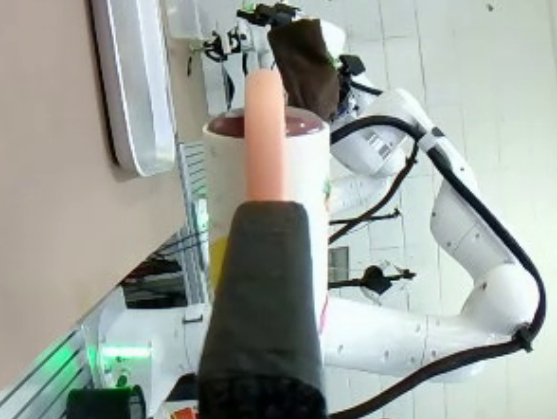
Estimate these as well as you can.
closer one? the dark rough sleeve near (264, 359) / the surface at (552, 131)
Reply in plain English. Between the dark rough sleeve near (264, 359) and the surface at (552, 131), the one that comes first in depth is the dark rough sleeve near (264, 359).
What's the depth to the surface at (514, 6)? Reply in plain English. From the viewpoint of this photo, the surface at (514, 6) is 12.8 ft away.
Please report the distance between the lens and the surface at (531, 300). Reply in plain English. From the lens, the surface at (531, 300) is about 3.4 ft away.
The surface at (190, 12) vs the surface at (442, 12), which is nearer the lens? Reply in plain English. Looking at the surface at (190, 12) and the surface at (442, 12), the camera sits closer to the surface at (190, 12).
